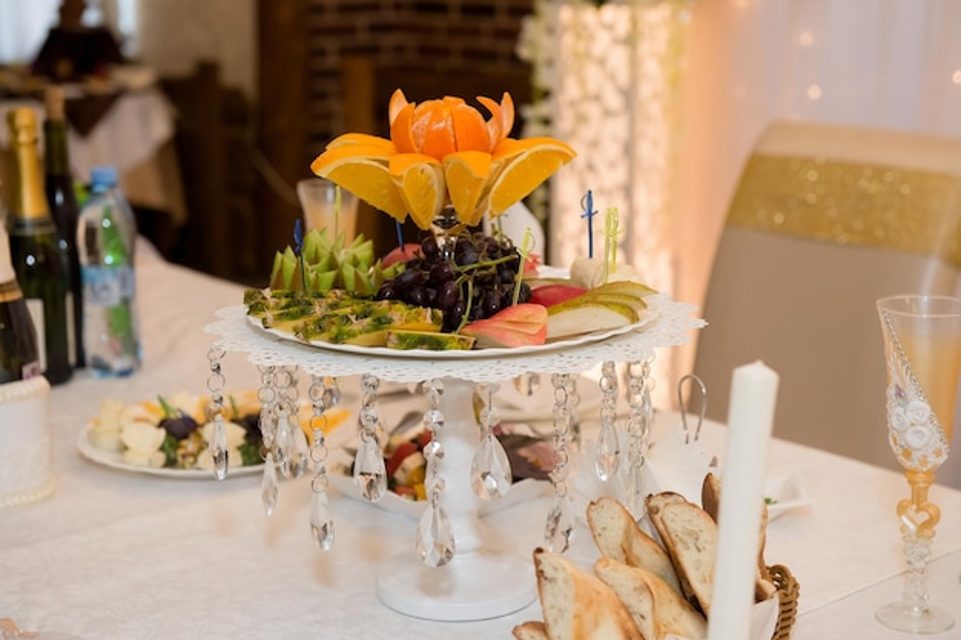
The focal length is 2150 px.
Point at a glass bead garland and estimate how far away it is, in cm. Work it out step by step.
Pixel: (433, 485)
Endpoints: (432, 381), (435, 565)
Span in the image = √((435 - 432)² + (565 - 381)²) = 184 px
Physical span ≈ 12.4 cm
Depth = focal length × physical span / span in the image = 2150 × 12.4 / 184 = 144.9 cm
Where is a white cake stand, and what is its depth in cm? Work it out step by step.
Pixel: (459, 438)
Endpoints: (376, 580), (703, 323)
Span in the image = √((703 - 376)² + (580 - 323)²) = 416 px
Physical span ≈ 29.9 cm
Depth = focal length × physical span / span in the image = 2150 × 29.9 / 416 = 154.5 cm
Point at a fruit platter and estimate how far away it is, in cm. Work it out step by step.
Pixel: (445, 335)
Endpoints: (441, 100), (450, 616)
Span in the image = √((450 - 441)² + (616 - 100)²) = 516 px
Physical span ≈ 36.3 cm
Depth = focal length × physical span / span in the image = 2150 × 36.3 / 516 = 151.2 cm
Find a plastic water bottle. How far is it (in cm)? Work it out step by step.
Pixel: (108, 278)
Endpoints: (103, 168), (112, 375)
Span in the image = √((112 - 103)² + (375 - 168)²) = 207 px
Physical span ≈ 20.5 cm
Depth = focal length × physical span / span in the image = 2150 × 20.5 / 207 = 212.9 cm
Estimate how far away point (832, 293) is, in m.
2.235
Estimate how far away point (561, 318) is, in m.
1.480
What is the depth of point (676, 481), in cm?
162.6
